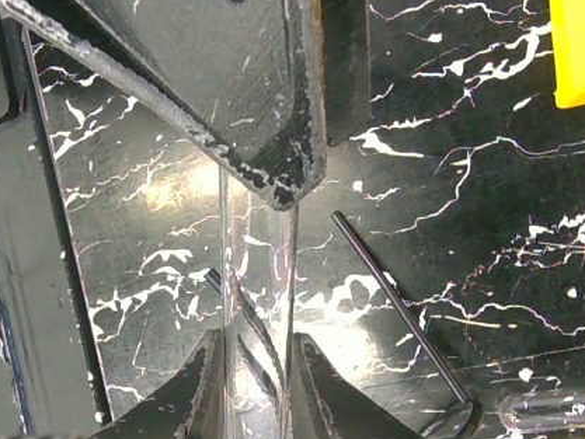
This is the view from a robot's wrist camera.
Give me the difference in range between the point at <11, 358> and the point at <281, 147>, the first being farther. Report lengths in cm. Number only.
27.9
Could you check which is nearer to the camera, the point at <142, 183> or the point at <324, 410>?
point at <324, 410>
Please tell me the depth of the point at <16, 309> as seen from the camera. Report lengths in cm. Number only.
37.5
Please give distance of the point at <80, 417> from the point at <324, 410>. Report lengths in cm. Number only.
32.4
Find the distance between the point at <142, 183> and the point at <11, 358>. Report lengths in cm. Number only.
15.9
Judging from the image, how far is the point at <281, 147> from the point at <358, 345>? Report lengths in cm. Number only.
24.0
